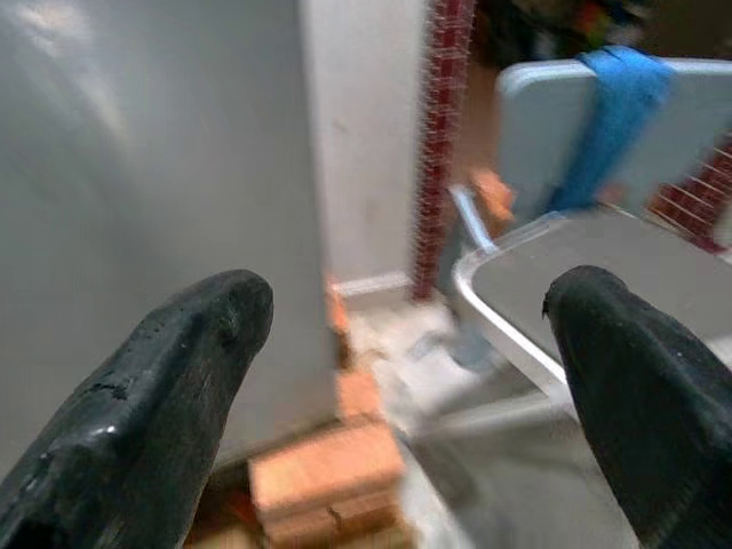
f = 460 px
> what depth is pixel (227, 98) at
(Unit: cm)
Roughly 36.3 cm
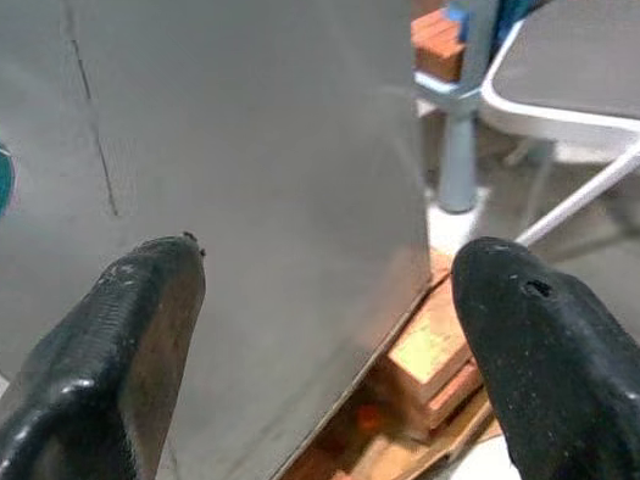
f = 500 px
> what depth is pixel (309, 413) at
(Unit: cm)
Roughly 61.8 cm
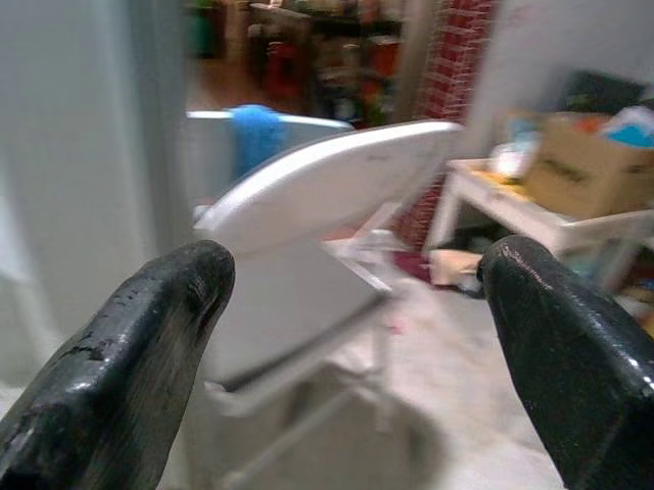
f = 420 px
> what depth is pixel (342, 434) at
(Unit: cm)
Roughly 92.2 cm
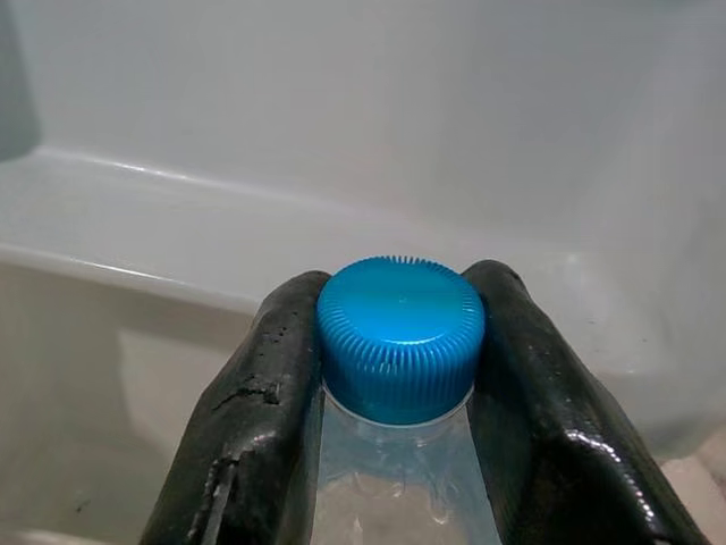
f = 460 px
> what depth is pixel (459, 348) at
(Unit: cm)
Roughly 7.4 cm
